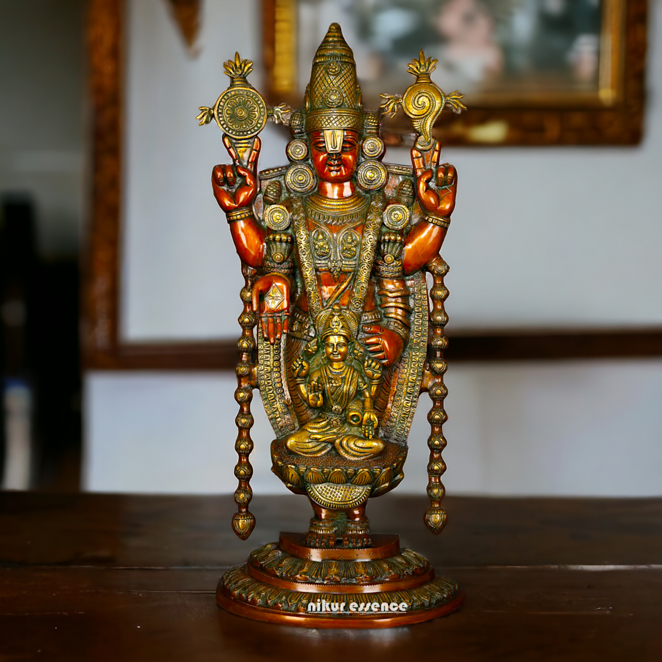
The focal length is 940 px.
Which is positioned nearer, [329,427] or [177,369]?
[329,427]

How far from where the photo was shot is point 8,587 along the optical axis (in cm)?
140

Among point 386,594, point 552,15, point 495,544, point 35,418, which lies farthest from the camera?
point 35,418

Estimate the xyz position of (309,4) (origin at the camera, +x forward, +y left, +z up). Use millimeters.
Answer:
(2609, 61, 903)

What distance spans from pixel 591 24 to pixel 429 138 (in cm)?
150

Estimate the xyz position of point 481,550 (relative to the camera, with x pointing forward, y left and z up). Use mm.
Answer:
(1625, -259, -378)

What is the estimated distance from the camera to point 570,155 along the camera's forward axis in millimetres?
2666

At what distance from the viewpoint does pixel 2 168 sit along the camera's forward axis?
4219mm

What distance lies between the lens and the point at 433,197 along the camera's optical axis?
137 centimetres

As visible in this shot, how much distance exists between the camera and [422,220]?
139cm

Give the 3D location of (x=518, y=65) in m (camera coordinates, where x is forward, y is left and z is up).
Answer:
(2.64, -0.52, 0.74)

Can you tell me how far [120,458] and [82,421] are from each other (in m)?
1.69

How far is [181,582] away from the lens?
1435 mm

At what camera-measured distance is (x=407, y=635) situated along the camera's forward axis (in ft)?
4.00

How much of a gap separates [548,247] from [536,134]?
1.04 feet

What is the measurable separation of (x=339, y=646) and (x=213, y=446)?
5.26ft

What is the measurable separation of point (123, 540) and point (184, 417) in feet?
3.54

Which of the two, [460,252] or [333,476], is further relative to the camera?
[460,252]

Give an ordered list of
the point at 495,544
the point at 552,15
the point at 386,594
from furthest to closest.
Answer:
1. the point at 552,15
2. the point at 495,544
3. the point at 386,594

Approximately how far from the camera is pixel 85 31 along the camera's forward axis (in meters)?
2.63

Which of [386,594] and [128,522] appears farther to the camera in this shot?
[128,522]

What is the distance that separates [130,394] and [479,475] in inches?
40.9

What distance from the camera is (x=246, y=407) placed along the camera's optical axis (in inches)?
54.2
